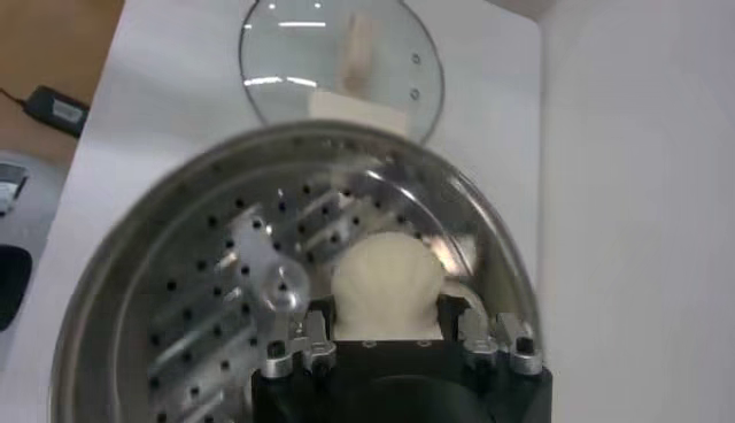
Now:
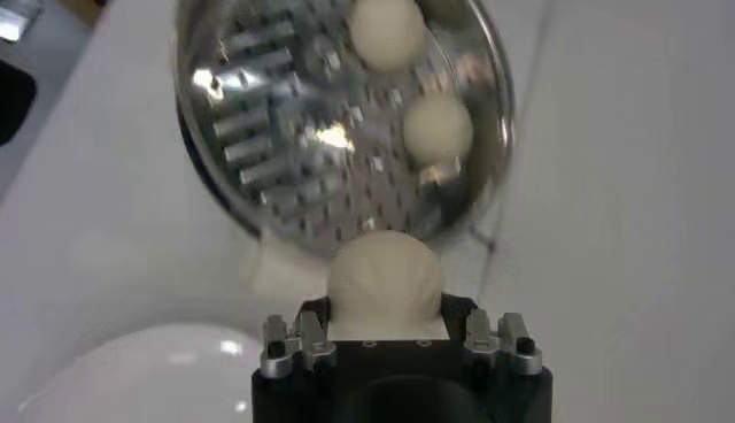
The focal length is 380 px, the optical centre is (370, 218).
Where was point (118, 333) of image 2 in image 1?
out of view
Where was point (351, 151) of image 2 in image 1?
hidden
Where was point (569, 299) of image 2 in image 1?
out of view
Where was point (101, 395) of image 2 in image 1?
out of view
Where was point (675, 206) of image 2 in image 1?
out of view
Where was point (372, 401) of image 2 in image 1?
on the gripper
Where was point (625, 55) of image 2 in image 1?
[654, 135]
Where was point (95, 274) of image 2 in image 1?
out of view
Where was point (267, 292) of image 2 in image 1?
out of view
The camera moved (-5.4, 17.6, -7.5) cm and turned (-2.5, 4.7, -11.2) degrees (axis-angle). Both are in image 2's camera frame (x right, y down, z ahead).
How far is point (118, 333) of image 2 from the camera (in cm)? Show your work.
Match in image 1: out of view, so can't triangulate
Depth ≈ 40.3 cm
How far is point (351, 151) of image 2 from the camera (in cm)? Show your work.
Match in image 1: hidden, so can't triangulate
Depth ≈ 37.0 cm
